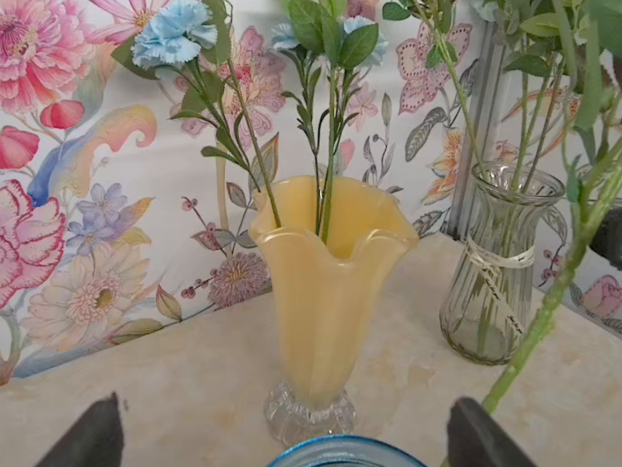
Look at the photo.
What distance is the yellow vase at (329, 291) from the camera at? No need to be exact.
About 37 centimeters from the camera.
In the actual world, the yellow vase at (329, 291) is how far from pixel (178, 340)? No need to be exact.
It's about 29 centimeters.
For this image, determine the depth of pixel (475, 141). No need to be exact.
82 centimeters or so.
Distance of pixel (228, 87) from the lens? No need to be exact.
Looks like 52 centimeters.
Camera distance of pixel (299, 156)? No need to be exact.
Approximately 63 centimeters.
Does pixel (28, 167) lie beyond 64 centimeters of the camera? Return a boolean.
false
